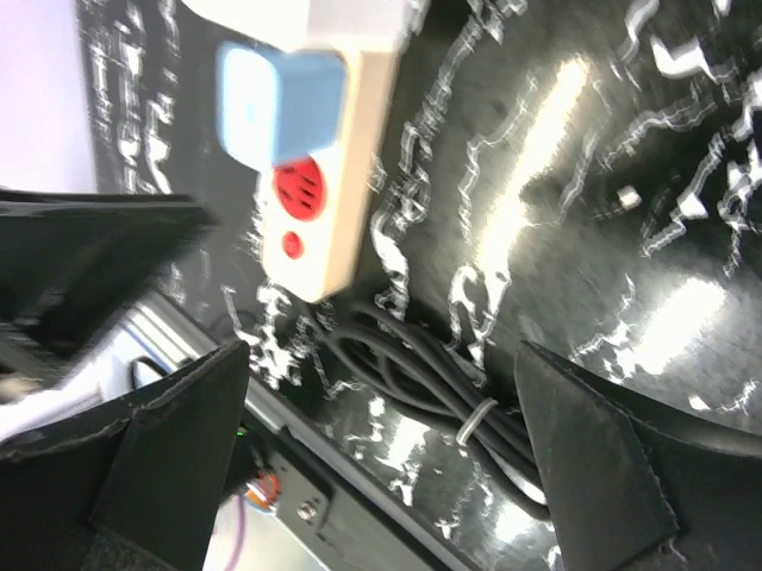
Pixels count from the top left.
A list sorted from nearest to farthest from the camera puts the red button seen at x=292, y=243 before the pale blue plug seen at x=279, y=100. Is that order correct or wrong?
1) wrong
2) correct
1
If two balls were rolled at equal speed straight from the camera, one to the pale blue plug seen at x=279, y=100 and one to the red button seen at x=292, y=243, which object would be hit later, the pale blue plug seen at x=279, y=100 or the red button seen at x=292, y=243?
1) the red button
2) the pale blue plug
1
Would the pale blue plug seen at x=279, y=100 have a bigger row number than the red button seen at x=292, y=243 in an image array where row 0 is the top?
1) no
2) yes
1
